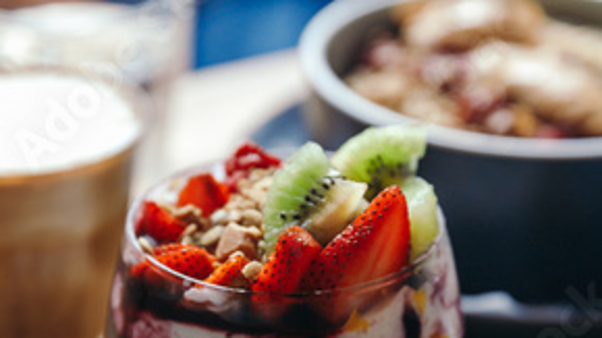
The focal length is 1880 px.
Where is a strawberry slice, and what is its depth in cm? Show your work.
Location: (366, 245)
Endpoints: (308, 289), (405, 208)
Apparent size = √((405 - 308)² + (289 - 208)²) = 126 px
Actual size ≈ 3.1 cm
Distance from the camera = focal length · actual size / apparent size = 1880 · 3.1 / 126 = 46.3 cm
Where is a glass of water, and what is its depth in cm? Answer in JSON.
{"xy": [75, 9], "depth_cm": 72.8}
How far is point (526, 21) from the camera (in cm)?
70.1
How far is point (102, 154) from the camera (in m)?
0.60
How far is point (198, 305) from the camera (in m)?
0.46
